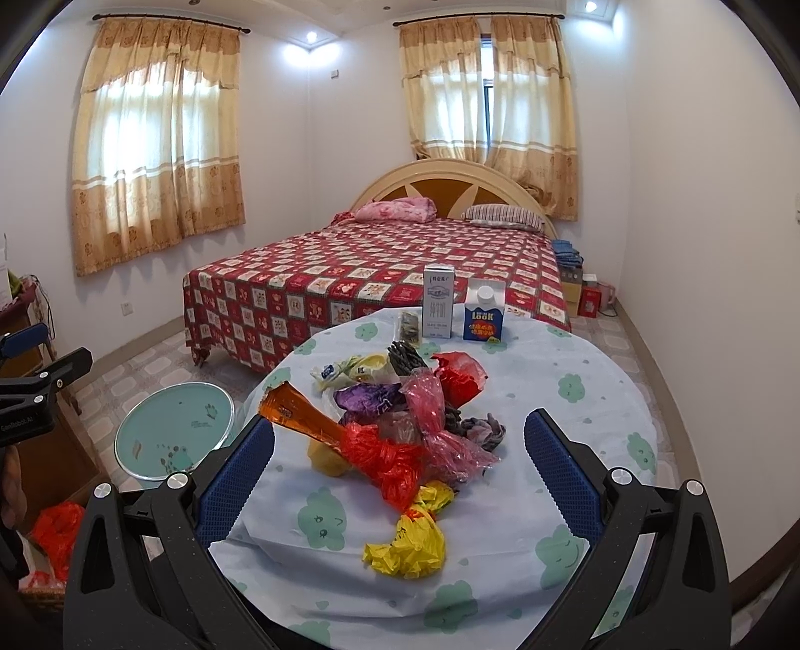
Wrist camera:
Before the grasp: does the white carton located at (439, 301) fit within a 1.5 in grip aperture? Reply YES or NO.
NO
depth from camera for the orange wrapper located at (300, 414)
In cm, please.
Estimated at 26.9 cm.
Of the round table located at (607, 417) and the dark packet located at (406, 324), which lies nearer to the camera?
The round table sits closer.
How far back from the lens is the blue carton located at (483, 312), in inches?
Approximately 21.1 in.
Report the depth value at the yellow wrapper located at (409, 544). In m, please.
I'd say 0.180 m.
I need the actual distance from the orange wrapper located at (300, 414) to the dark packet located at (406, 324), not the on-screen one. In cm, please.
34.7 cm
